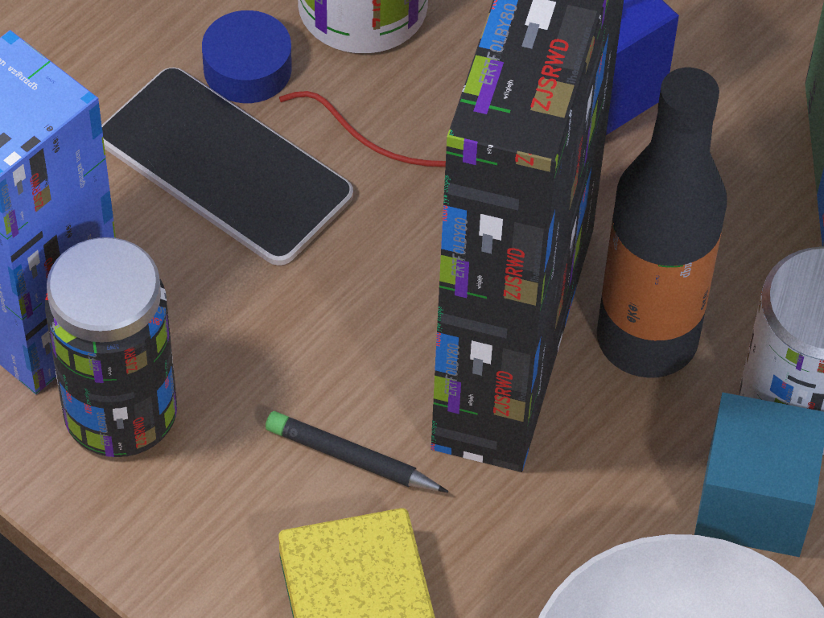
[request] For the log: distance between the block @ (761, 474) and the bottle @ (665, 236)? Answer in meters.
[reply] about 0.14 m
[request] Compute the depth of the block @ (761, 474) in camera coordinates. Answer in meters.
[reply] about 1.46 m
[request] Estimate the camera's range to the marker @ (349, 452). Answer in meters.
[reply] about 1.51 m
